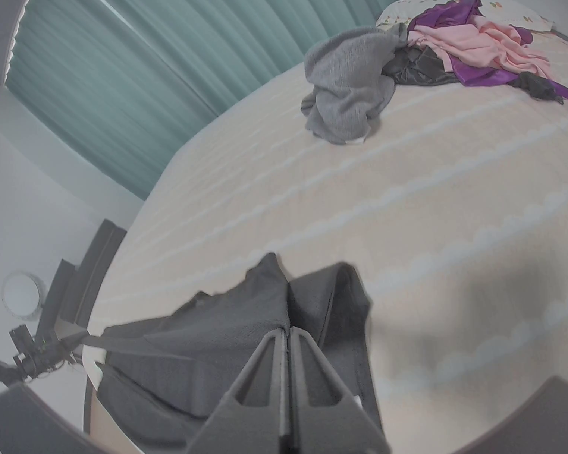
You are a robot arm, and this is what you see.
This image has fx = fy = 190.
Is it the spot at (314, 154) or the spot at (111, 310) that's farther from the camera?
The spot at (111, 310).
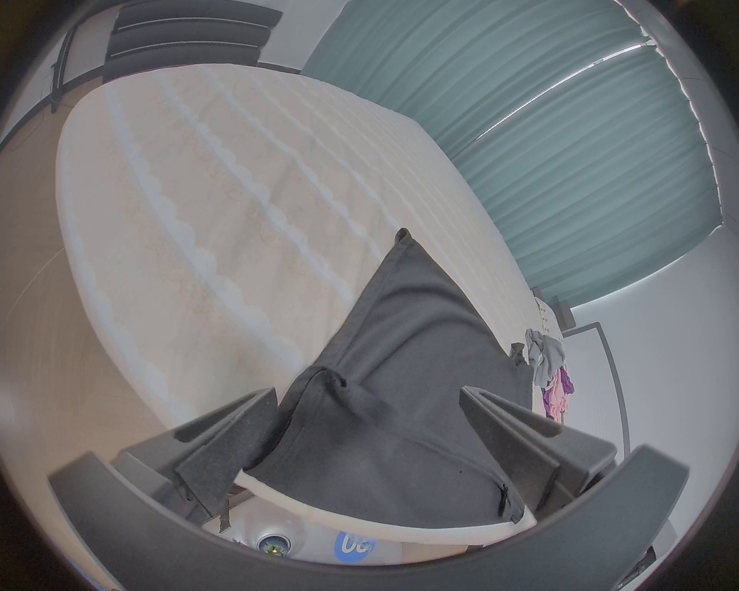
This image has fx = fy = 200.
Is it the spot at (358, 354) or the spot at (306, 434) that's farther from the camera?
The spot at (358, 354).
